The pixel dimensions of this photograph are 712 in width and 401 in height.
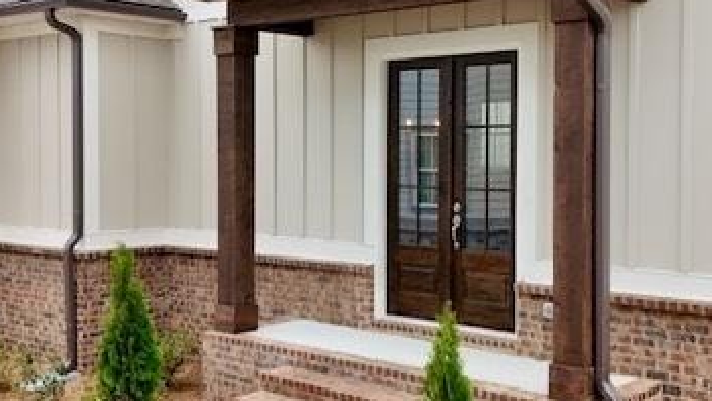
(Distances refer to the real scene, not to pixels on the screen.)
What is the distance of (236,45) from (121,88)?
2.03 meters

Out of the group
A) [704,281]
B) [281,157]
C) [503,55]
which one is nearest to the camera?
[704,281]

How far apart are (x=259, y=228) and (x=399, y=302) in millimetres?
1729

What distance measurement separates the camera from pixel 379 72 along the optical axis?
721 centimetres

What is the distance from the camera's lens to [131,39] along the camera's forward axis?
28.6 ft

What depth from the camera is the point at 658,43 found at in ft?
18.3

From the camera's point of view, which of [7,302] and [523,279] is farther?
[7,302]

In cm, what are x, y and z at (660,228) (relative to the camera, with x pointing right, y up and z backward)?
(200, -19, -559)

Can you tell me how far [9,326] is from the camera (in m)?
9.20

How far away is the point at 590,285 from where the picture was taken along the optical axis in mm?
5027

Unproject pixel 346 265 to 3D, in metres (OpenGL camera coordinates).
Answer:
(-0.07, -0.56, -7.52)

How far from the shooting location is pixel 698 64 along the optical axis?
540 cm

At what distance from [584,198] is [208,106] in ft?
15.5

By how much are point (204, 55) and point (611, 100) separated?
454 centimetres

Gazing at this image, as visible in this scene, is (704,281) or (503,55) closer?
(704,281)

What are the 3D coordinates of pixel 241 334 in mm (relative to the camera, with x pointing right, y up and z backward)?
(-930, -1092, -7109)

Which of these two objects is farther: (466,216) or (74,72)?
(74,72)

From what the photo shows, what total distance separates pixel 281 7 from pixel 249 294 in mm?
2375

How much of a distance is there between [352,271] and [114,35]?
3426 millimetres

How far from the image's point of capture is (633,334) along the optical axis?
5670 millimetres

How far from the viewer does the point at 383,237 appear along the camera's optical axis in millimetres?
7278

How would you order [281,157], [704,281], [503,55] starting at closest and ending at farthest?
[704,281] → [503,55] → [281,157]

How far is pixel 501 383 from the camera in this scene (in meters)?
5.43
